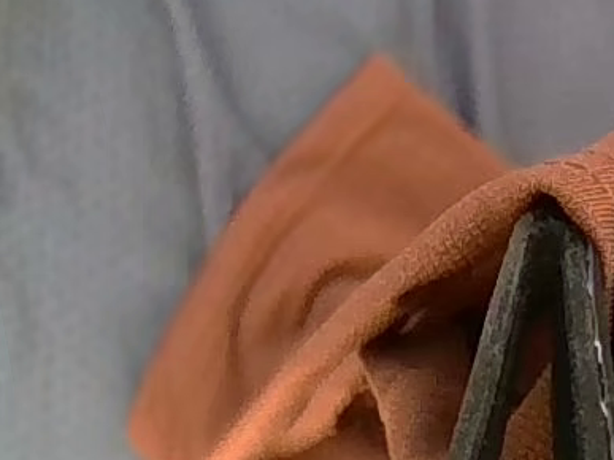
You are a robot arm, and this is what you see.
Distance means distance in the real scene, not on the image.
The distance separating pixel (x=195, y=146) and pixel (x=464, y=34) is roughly 135 millimeters.
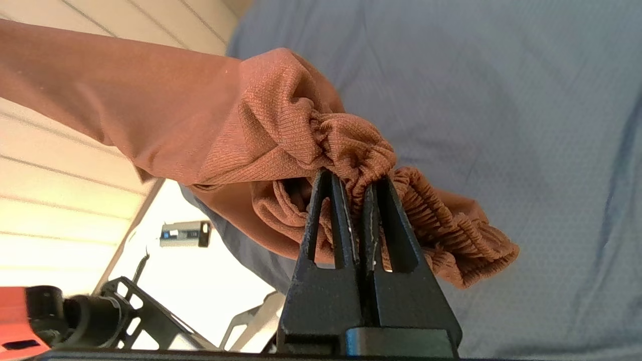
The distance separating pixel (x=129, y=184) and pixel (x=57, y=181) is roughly 296 millimeters.
